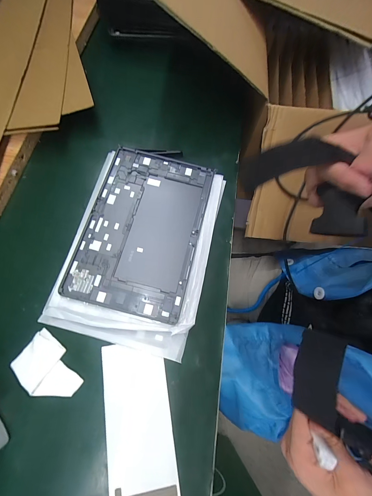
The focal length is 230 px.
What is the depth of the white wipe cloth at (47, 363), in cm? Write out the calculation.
Edges: (25, 347), (71, 396)
Actual size ≈ 8.7 cm
Size in pixels = √((71 - 25)² + (396 - 347)²) = 67 px
Distance = focal length · actual size / size in pixels = 230 · 8.7 / 67 = 29.9 cm
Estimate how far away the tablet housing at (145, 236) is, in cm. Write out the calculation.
Edges: (158, 154), (116, 311)
Actual size ≈ 24.7 cm
Size in pixels = √((158 - 116)² + (311 - 154)²) = 163 px
Distance = focal length · actual size / size in pixels = 230 · 24.7 / 163 = 34.9 cm
